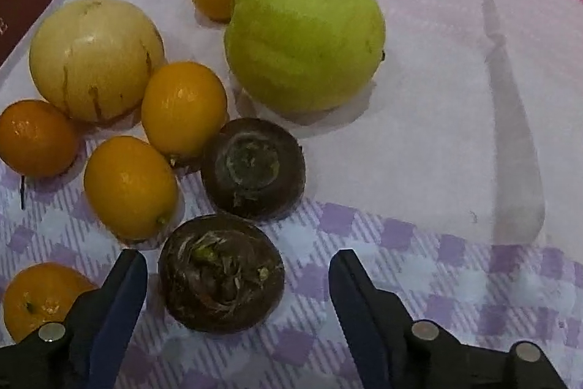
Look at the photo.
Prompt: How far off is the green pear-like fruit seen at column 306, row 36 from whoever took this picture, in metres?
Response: Roughly 0.121 metres from the viewpoint.

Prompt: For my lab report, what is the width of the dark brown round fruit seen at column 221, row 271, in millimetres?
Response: 41 millimetres

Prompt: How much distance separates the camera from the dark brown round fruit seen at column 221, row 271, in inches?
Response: Somewhere near 4.4 inches.

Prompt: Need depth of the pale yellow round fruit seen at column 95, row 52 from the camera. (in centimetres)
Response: The pale yellow round fruit seen at column 95, row 52 sits about 13.9 centimetres away.

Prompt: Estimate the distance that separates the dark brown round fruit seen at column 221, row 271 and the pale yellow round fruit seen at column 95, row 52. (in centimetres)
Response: 9.7 centimetres

